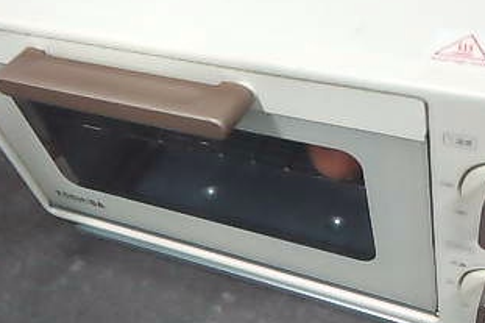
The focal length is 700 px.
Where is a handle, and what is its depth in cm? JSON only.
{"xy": [195, 108], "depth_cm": 30.5}
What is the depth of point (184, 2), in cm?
33.3
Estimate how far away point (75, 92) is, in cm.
32.7
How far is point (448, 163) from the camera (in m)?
0.294
